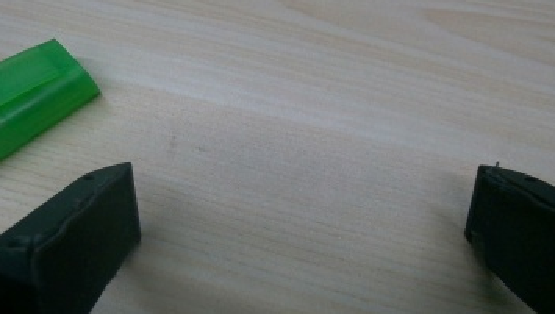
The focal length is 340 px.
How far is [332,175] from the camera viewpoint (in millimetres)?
107

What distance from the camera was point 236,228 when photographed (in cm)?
10.0

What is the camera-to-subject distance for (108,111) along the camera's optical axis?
0.383 feet

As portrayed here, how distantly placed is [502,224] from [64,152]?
0.410 ft

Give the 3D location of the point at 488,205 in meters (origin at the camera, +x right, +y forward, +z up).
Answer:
(0.048, 0.078, -0.011)

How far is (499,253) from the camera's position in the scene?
77 millimetres

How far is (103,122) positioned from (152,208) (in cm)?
3.7

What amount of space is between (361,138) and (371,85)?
23 mm

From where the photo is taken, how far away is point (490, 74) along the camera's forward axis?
0.414 ft

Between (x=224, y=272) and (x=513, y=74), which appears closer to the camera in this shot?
(x=224, y=272)

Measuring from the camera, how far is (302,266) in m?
0.095

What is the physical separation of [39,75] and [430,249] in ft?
0.429

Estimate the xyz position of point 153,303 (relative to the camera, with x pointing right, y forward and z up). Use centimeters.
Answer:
(-3.3, 9.0, -3.9)

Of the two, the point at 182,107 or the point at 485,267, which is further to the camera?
the point at 182,107

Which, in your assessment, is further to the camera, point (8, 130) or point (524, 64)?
point (524, 64)

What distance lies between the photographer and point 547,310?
66mm

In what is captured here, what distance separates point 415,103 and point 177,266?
0.309 ft

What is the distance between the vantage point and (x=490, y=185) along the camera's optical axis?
0.253ft

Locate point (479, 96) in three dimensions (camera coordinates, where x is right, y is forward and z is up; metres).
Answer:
(0.072, 0.122, 0.022)

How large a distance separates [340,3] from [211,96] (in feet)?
0.225

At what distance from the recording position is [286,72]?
0.125 metres
